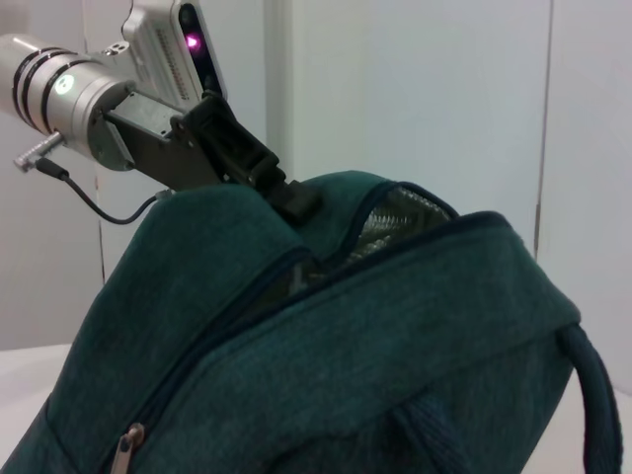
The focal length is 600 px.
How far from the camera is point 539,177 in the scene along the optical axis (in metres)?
0.554

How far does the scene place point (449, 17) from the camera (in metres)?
0.642

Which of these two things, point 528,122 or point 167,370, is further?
point 528,122

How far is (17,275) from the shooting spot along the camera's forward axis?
138.9 cm

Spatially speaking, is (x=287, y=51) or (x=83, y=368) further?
(x=287, y=51)

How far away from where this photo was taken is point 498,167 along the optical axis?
1.969 feet

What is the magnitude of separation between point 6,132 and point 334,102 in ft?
2.638

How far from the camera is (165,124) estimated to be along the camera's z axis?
0.868 ft

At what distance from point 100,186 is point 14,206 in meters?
0.208

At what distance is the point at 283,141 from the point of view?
1126mm

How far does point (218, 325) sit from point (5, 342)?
1.449 meters

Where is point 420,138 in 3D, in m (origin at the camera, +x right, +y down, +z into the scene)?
(0.116, -0.120, 0.714)

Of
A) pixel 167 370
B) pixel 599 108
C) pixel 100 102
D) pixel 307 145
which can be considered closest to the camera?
pixel 167 370

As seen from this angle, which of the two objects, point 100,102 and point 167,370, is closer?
point 167,370

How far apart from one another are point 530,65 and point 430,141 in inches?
6.59

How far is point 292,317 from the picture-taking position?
0.176m

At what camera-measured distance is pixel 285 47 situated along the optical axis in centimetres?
107.0

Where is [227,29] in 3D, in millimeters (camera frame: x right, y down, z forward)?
(-187, -414, 1187)

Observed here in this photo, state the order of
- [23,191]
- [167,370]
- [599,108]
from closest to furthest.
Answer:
[167,370]
[599,108]
[23,191]

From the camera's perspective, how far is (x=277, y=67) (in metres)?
1.113

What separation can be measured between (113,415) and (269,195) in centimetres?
9.5

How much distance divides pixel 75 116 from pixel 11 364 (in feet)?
1.327

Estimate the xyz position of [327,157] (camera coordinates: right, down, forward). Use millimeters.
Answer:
(7, -130, 953)
